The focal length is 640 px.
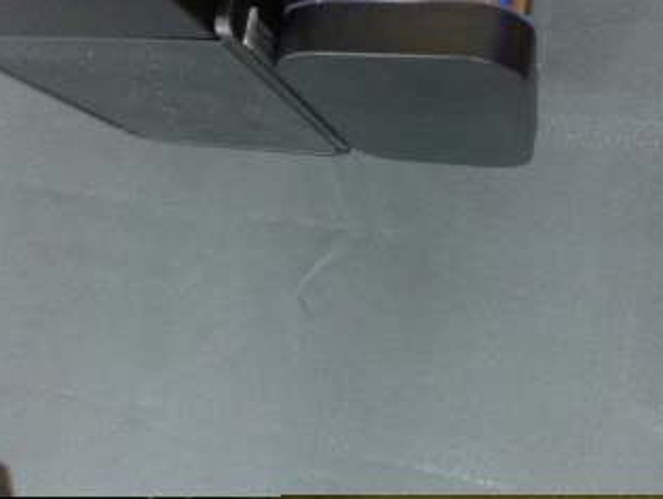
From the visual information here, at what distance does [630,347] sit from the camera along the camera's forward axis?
33.8 cm

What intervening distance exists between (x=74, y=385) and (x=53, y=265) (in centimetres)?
8.6

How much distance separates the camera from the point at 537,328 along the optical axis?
35.3 cm

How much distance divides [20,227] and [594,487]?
41.3 cm

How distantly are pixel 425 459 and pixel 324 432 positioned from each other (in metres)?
0.061

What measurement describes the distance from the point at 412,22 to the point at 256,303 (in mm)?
260

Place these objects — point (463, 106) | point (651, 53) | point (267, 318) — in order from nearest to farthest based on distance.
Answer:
1. point (463, 106)
2. point (651, 53)
3. point (267, 318)

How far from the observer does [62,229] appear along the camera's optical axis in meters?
0.465

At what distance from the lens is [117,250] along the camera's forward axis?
0.450 m

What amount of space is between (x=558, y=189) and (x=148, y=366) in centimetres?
27.9

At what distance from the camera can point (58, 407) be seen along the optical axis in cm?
44.6

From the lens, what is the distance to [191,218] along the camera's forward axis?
43.5cm

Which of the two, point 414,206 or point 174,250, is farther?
point 174,250

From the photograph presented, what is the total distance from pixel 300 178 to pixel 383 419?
15.5cm

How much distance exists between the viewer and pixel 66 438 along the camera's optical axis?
17.34 inches

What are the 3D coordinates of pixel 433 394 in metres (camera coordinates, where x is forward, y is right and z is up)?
(0.365, 0.058, -0.082)

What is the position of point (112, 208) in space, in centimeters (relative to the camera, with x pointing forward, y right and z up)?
(45.6, -15.3, 2.9)

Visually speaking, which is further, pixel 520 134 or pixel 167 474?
pixel 167 474

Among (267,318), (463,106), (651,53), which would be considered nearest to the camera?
(463,106)

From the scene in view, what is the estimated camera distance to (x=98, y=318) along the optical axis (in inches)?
17.58

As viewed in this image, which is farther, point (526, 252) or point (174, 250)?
point (174, 250)

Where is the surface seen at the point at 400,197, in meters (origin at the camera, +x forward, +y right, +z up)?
(0.387, 0.041, 0.031)

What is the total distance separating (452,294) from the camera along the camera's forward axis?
0.370 m
